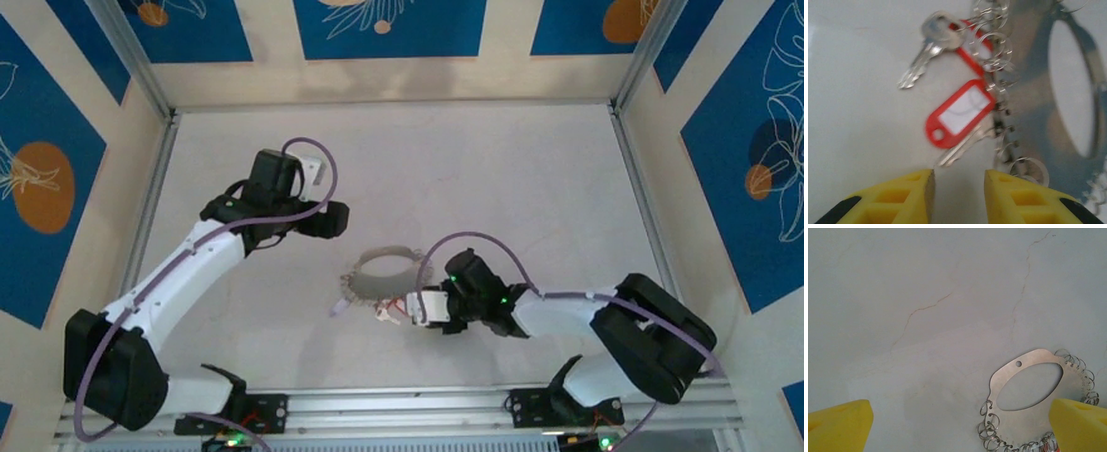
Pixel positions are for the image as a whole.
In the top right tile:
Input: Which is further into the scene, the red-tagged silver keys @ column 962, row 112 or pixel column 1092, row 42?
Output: pixel column 1092, row 42
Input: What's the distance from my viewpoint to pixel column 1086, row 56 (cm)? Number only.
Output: 16.1
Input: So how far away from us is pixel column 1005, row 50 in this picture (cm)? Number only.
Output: 12.5
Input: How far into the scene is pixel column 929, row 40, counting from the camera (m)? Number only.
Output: 0.105
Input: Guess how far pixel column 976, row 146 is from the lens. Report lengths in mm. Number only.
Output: 107
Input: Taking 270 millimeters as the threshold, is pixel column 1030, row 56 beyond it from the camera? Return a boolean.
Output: false
